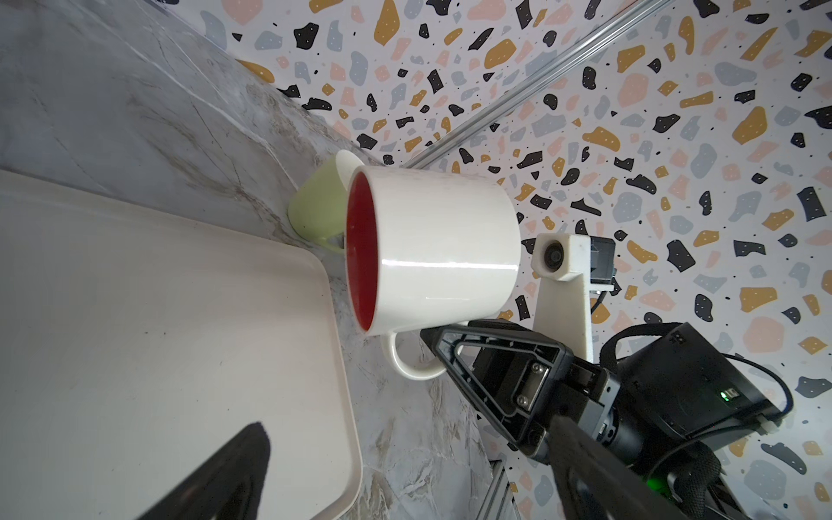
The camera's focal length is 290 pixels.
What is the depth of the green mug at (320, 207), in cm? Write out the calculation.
Actual size ≈ 10.9 cm
Edge pixels: (312, 241), (334, 155)
Apparent size = √((334 − 312)² + (241 − 155)²) = 89 px
Depth = focal length × actual size / apparent size = 290 × 10.9 / 89 = 35.5 cm
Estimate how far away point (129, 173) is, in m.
0.243
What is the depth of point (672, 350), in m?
0.200
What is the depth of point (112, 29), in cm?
27.4
